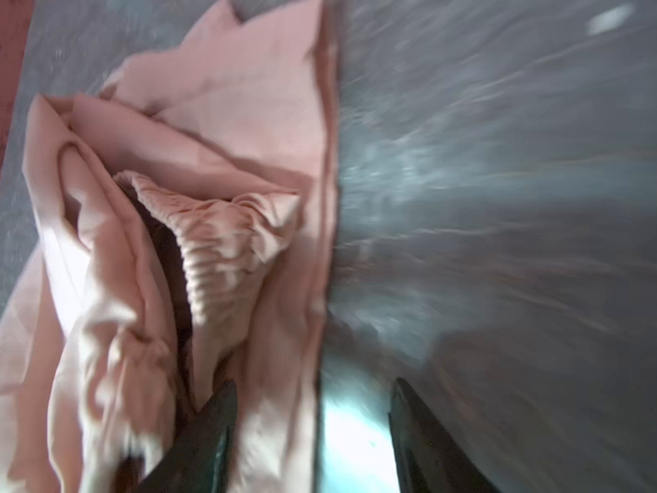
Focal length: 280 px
(1) Which is closer to where the photo was taken from, pixel x=40, y=328 or pixel x=336, y=454?
Solution: pixel x=336, y=454
(2) how far is it pixel x=424, y=176 to pixel x=546, y=67
Solution: roughly 0.051 m
(3) Of pixel x=40, y=172 and pixel x=614, y=283, which one is farther from the camera?
Solution: pixel x=40, y=172
(4) Kindly provide the distance between pixel x=336, y=454 and pixel x=40, y=328.
Solution: roughly 0.178 m
(5) Estimate depth: pixel x=424, y=176.
Solution: roughly 0.116 m
(6) Along the viewing direction, how far away is pixel x=546, y=67?
Solution: roughly 0.101 m
(7) Compute the depth of pixel x=492, y=40 in camera coordinates.
Solution: roughly 0.109 m
(8) Distance of pixel x=492, y=40 relative to pixel x=40, y=172?
Solution: roughly 0.204 m
